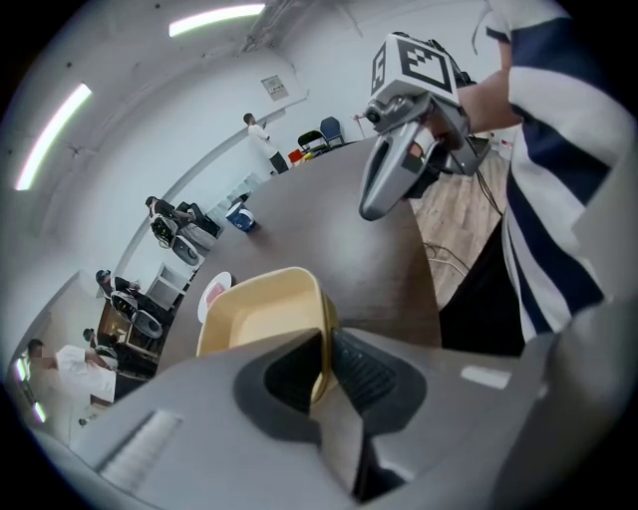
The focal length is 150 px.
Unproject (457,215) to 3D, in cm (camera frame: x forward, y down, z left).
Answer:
(102.4, -33.8, -116.5)

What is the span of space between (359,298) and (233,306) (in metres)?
0.17

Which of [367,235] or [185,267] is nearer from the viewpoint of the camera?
[367,235]

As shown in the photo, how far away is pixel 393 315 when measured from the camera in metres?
0.17

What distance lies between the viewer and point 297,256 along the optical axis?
0.32 meters

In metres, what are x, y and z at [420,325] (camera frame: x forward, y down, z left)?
(0.152, 0.085, -0.117)

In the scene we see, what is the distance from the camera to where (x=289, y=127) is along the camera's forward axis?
2725 mm

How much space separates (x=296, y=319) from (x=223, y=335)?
11.0 cm

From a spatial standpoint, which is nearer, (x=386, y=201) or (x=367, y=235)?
(x=386, y=201)

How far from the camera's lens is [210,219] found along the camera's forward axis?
7.643ft

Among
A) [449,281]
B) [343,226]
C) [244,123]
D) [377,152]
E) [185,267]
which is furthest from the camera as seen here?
[185,267]

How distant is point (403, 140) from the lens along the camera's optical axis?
10.1 centimetres

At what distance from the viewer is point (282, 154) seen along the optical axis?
9.513ft

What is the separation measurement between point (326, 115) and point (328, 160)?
3584mm

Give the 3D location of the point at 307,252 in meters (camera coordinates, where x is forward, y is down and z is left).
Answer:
(0.317, -0.004, 0.031)

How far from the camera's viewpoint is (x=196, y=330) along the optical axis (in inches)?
13.02

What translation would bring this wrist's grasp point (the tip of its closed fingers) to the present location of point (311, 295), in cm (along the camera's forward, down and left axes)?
(4.8, -0.9, 2.0)

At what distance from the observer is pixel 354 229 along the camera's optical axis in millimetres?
295

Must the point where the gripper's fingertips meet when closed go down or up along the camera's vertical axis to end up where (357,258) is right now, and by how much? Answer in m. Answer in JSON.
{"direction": "up", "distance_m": 0.047}

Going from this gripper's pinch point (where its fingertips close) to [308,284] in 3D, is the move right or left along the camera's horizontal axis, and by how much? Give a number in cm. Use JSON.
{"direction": "left", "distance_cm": 2.2}

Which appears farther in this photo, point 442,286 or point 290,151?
point 290,151

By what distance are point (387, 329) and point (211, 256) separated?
703 mm

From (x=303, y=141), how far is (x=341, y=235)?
2827mm

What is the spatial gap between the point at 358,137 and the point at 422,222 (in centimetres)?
302.5

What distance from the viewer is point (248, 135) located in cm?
230.0

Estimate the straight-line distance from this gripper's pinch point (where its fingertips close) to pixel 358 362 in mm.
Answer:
38

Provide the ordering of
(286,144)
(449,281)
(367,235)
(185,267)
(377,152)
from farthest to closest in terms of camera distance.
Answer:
(286,144)
(185,267)
(449,281)
(367,235)
(377,152)
